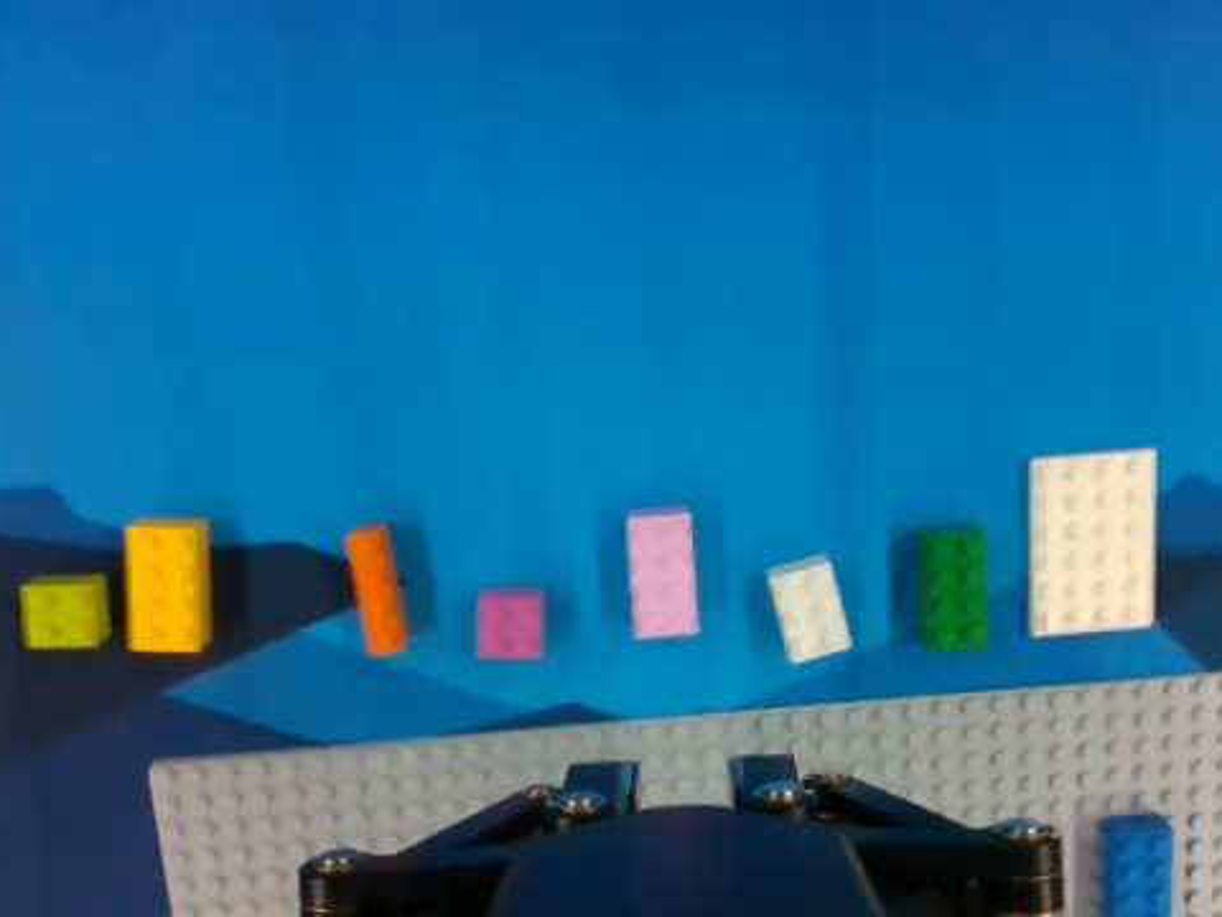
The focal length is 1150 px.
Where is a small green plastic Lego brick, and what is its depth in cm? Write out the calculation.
Location: (950, 546)
Edge pixels: (950, 527), (957, 647)
Span in pixels = sqrt((957 - 950)^2 + (647 - 527)^2) = 120 px
Real span: about 3.2 cm
Distance = focal length * real span / span in pixels = 1150 * 3.2 / 120 = 30.7 cm
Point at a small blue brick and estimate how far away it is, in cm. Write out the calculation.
Location: (1136, 836)
Edge pixels: (1103, 864), (1172, 864)
Span in pixels = 1172 - 1103 = 69 px
Real span: about 1.8 cm
Distance = focal length * real span / span in pixels = 1150 * 1.8 / 69 = 30.0 cm
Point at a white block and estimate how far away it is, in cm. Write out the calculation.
Location: (1093, 492)
Edge pixels: (1093, 454), (1093, 632)
Span in pixels = 632 - 454 = 178 px
Real span: about 4.8 cm
Distance = focal length * real span / span in pixels = 1150 * 4.8 / 178 = 31.0 cm
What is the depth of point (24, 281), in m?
0.270
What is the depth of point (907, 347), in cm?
29.1
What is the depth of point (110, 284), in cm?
27.1
